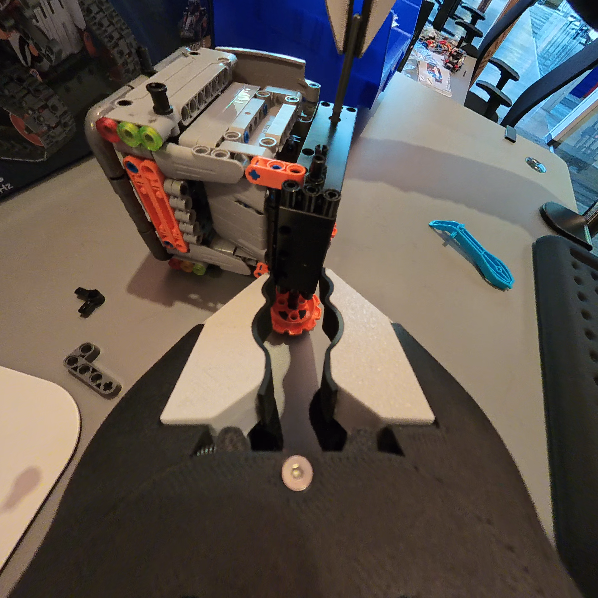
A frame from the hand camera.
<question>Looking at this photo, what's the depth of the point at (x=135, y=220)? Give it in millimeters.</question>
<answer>Around 133 mm</answer>
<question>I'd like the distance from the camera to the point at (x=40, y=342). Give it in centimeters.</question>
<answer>Around 14.1 cm</answer>
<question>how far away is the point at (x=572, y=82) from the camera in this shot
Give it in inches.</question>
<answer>Around 131.1 in</answer>
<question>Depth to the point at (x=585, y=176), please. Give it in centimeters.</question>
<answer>Around 273.6 cm</answer>
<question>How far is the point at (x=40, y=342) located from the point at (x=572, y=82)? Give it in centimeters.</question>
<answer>Around 572.9 cm</answer>
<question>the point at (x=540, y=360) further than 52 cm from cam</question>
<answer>No</answer>
